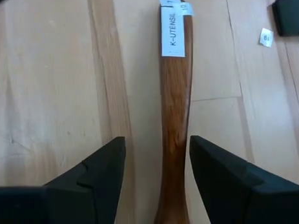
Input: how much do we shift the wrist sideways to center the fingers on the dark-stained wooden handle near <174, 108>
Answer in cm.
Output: 0.8 cm to the right
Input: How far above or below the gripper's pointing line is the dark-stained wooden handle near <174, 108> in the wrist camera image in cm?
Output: 2.0 cm up
